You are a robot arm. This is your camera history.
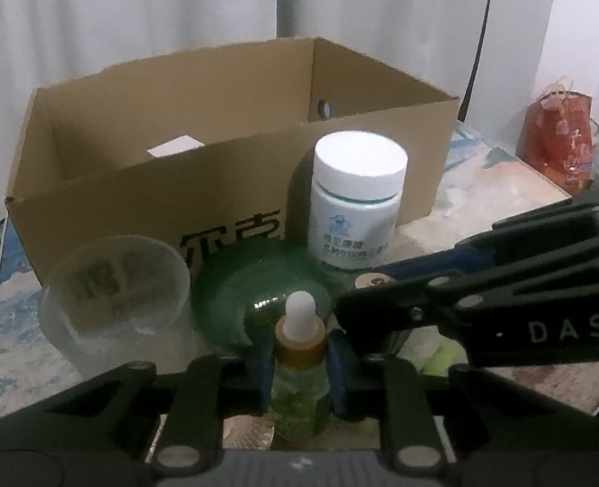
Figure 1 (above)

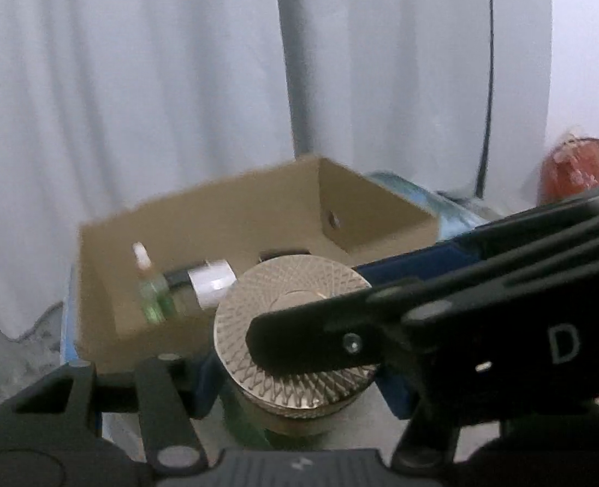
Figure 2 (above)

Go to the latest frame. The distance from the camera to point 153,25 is 954 millimeters.
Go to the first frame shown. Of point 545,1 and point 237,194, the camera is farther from point 545,1.
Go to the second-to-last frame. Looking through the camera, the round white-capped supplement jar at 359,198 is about 212 millimeters away.
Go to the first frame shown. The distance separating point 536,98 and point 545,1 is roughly 359 millimeters.
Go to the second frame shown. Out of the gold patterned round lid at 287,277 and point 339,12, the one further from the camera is point 339,12.
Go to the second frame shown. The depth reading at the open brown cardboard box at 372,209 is 457 millimeters.
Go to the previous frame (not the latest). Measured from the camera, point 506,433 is 62 millimeters away.
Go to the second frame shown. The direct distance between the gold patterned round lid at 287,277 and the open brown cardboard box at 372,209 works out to 327 millimeters.
